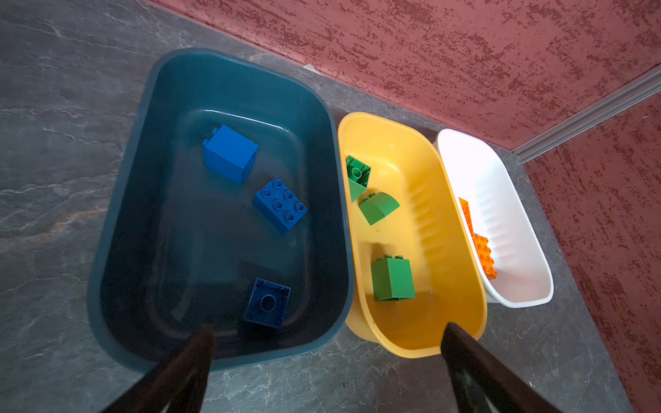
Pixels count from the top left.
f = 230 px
Operator: Turn the picture a quarter turn clockwise: would the cube seen at (230,151) be above or below the green lego seen at (391,270)?
Robot: Above
Operator: To separate the green lego seen at (391,270) from the cube seen at (230,151) by inserting the gripper between them, on which side of the green lego seen at (391,270) does it enter in the image, left or right?
Robot: Left
